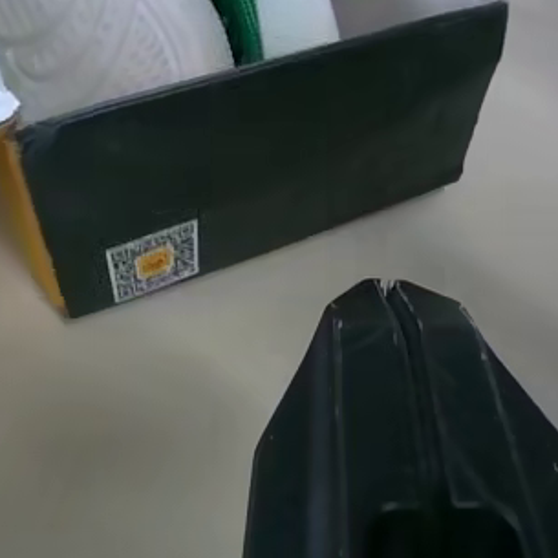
(1) The white QR code label at column 158, row 258: how wide, in centimetres? Reply in plain English.
Solution: It's about 2.2 centimetres across.
